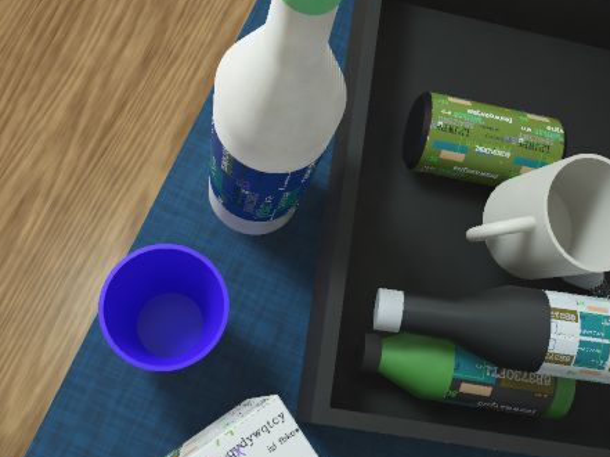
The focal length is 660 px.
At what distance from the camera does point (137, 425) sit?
0.493m

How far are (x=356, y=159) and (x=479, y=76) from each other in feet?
0.640

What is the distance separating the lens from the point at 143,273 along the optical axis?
1.498 ft

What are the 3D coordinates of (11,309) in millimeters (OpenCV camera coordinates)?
(-605, 167, 1366)

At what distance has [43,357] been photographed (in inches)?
53.19

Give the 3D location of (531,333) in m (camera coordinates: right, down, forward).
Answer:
(0.154, 0.071, 0.445)

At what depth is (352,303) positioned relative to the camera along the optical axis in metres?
0.540

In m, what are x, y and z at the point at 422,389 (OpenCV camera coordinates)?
(0.087, 0.120, 0.489)

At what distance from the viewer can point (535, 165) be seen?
0.535 meters

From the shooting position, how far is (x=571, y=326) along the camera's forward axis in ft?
1.464

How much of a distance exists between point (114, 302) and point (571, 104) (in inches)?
17.88

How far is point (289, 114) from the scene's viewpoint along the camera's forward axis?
347 mm

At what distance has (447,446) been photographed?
1.724ft

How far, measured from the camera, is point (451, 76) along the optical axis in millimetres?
611
